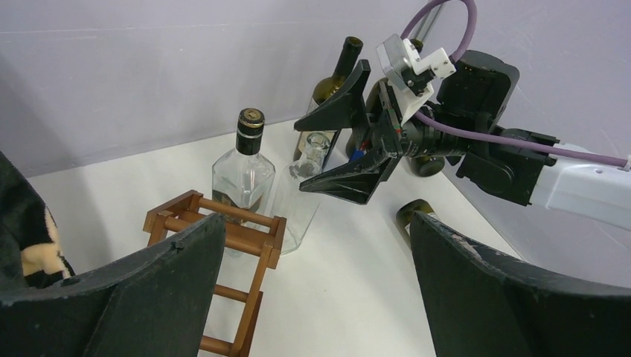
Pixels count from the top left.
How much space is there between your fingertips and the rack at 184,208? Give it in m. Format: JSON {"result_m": 0.289}
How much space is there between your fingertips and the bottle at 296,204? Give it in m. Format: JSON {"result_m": 0.306}
